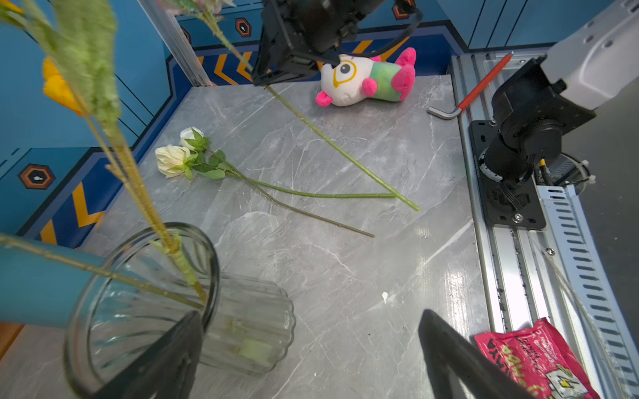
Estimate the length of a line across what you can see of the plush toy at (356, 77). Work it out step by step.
True size ~ 18.3 cm
Edge pixels: (321, 81), (415, 73)
Size in the image = sqrt((415 - 321)**2 + (81 - 73)**2) = 94 px
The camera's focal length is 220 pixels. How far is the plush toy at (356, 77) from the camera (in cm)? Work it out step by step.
Depth = focal length * true size / size in the image = 220 * 18.3 / 94 = 42.8 cm
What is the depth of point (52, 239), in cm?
44.0
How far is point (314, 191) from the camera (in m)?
0.415
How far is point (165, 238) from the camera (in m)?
0.160
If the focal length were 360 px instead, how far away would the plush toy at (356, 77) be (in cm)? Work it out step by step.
Depth = focal length * true size / size in the image = 360 * 18.3 / 94 = 70.1 cm
